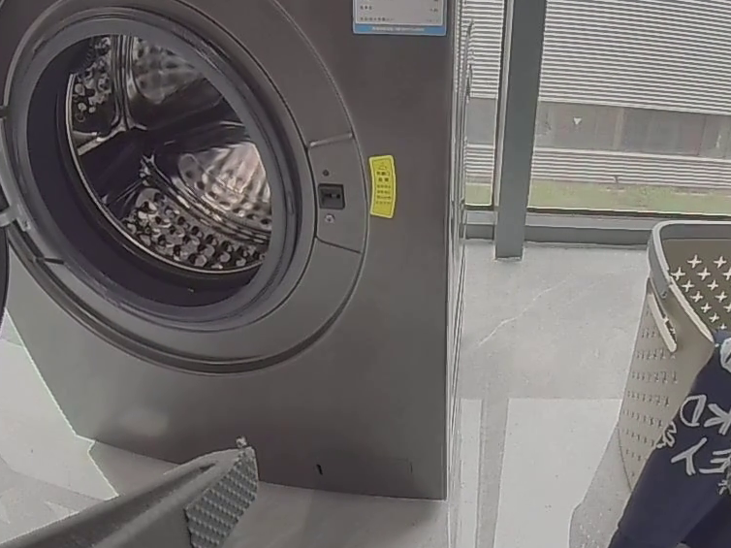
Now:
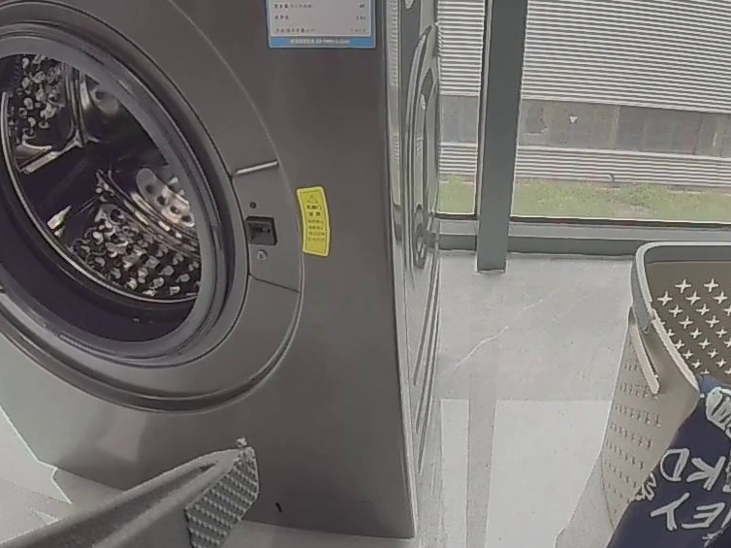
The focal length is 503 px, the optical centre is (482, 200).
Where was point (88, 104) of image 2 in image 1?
[133, 93]
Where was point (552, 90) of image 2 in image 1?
[558, 93]
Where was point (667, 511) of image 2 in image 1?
[686, 457]
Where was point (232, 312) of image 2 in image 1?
[294, 275]
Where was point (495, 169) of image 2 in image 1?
[514, 163]
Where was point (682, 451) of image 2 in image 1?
[699, 398]
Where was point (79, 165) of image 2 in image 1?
[125, 150]
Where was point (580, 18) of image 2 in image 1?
[586, 22]
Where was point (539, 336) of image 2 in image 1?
[556, 318]
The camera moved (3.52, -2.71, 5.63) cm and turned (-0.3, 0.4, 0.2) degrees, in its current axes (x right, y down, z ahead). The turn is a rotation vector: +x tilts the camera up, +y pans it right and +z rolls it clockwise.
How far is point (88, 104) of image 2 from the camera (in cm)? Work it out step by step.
In image 1: (133, 93)
Lens distortion: too large to triangulate
Depth ≈ 62.6 cm
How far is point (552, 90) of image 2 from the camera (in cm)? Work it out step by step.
In image 1: (558, 93)
Lens distortion: small
Corrected for the turn = (558, 93) rotated by (0.3, -0.4, -0.2) degrees = (554, 90)
Parallax in x = 554 - 552 = 2 px, too small to triangulate
Depth ≈ 111.1 cm
